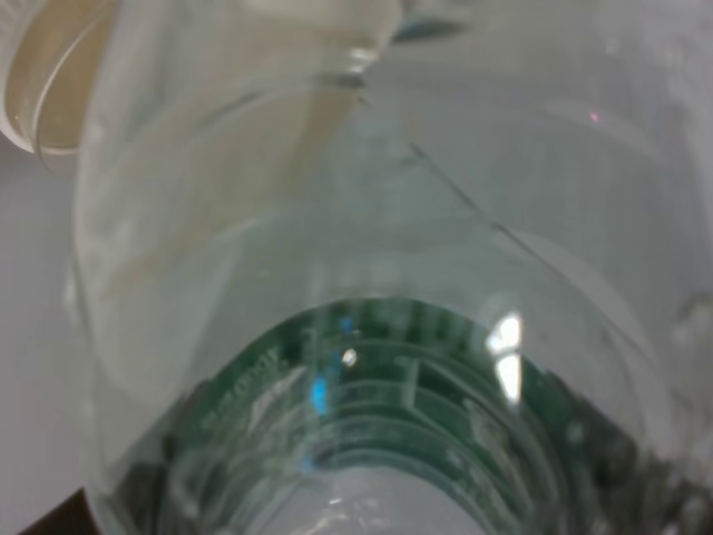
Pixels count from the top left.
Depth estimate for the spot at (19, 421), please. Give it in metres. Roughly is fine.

0.36

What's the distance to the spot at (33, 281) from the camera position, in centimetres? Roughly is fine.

39

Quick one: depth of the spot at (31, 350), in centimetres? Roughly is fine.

37

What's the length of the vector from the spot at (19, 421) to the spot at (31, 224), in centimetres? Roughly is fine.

11

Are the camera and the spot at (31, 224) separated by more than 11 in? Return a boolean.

true

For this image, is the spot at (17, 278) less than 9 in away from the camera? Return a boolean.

false

